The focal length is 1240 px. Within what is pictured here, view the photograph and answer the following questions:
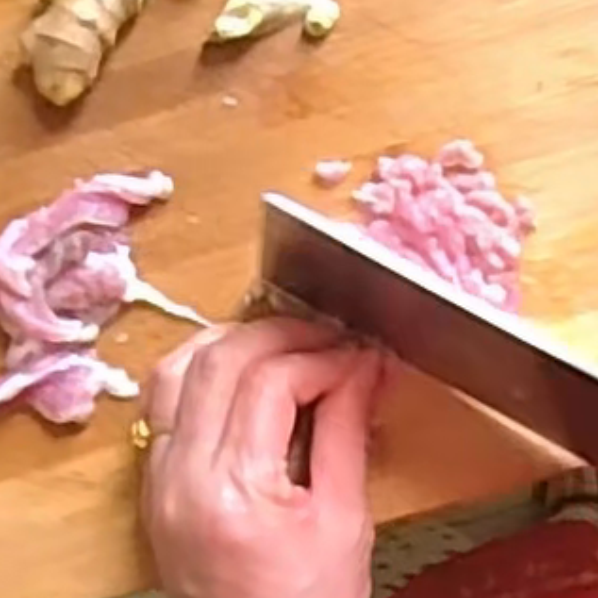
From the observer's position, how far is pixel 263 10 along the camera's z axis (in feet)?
1.439

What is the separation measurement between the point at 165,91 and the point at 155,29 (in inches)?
0.91

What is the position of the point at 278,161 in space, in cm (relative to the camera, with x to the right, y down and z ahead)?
(-0.8, -5.0, 44.7)

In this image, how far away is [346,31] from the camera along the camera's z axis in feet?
1.458

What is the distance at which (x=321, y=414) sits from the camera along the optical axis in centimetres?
42.4

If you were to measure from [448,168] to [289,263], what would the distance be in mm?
65

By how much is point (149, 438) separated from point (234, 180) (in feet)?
0.325

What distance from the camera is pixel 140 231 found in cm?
44.7

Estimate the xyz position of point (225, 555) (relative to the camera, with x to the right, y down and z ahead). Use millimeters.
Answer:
(-23, 79, 386)

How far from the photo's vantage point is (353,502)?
16.36 inches

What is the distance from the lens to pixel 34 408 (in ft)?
1.467

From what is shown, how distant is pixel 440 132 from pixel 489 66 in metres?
0.029

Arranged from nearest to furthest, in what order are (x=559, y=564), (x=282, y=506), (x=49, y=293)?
(x=282, y=506) → (x=49, y=293) → (x=559, y=564)

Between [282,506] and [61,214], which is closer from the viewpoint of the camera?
[282,506]

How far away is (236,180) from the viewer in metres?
0.448

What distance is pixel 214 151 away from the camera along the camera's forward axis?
1.468 feet

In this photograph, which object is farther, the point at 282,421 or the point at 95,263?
the point at 95,263

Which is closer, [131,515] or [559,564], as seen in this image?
[131,515]

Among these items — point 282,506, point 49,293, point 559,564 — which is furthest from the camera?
point 559,564

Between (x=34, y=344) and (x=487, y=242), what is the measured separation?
6.41 inches

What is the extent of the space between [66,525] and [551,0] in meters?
0.255

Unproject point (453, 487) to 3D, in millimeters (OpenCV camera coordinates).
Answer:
(55, 67, 456)

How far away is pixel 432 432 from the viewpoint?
449 millimetres
